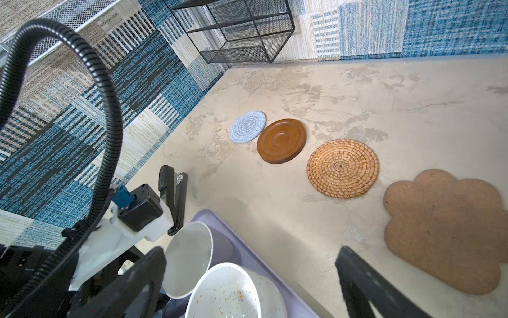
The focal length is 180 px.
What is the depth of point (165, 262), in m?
0.10
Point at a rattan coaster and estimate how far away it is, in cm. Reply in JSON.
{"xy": [343, 166], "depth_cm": 29.8}
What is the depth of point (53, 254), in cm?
15.4
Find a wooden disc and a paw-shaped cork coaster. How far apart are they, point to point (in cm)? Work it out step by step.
Wooden disc: at (283, 138), depth ≈ 39.1 cm
Paw-shaped cork coaster: at (447, 229), depth ≈ 20.2 cm
Difference across the image ≈ 19.0 cm
Depth difference = 39.1 − 20.2 = 18.9 cm
Distance = √(difference across the image² + depth difference²) = √(19.0² + 18.9²) = 26.8 cm
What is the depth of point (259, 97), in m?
0.54
